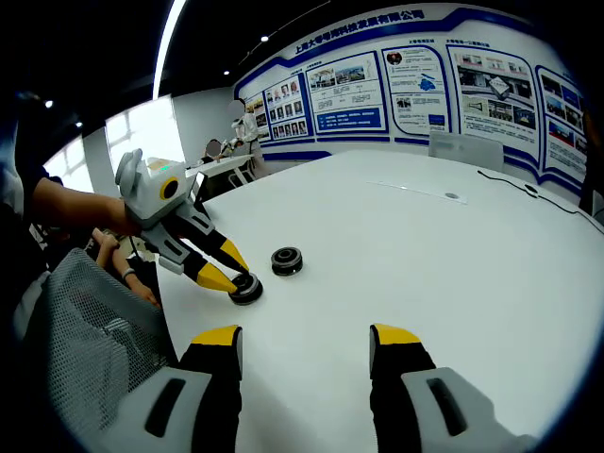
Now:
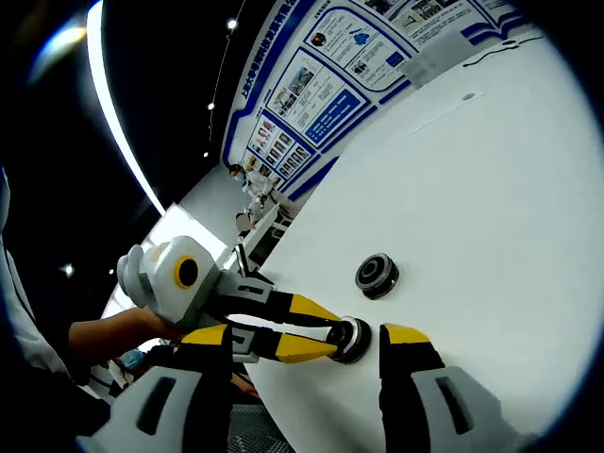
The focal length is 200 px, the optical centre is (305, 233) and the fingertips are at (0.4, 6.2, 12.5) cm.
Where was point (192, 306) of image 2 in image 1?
[157, 214]
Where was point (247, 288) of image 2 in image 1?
[198, 219]
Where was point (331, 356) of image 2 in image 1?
[230, 293]
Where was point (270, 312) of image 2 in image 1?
[206, 243]
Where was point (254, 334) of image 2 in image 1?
[189, 253]
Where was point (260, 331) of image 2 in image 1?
[193, 253]
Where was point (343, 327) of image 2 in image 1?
[246, 279]
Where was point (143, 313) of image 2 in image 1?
[113, 203]
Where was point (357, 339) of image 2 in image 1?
[251, 290]
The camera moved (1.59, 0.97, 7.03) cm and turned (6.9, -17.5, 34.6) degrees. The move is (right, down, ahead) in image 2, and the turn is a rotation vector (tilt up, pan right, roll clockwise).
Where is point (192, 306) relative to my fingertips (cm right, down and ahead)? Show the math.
Same point in image 1: (157, 214)
Lens distortion: too large to triangulate
Estimated depth ~ 14.4 cm
Right of the camera ~ -9.8 cm
Down from the camera ~ 6.2 cm
Offset = (right, down, depth) - fingertips = (-9.8, 6.2, 14.4) - (0.4, 6.2, 12.5) = (-10.2, 0.0, 1.9) cm
Would the fingertips close on that exact spot? no
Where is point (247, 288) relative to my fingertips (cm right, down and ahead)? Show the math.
Same point in image 1: (198, 219)
Lens distortion: too large to triangulate
Estimated depth ~ 18.4 cm
Right of the camera ~ -5.7 cm
Down from the camera ~ 5.3 cm
Offset = (right, down, depth) - fingertips = (-5.7, 5.3, 18.4) - (0.4, 6.2, 12.5) = (-6.1, -0.9, 5.9) cm
Would the fingertips close on that exact spot? no
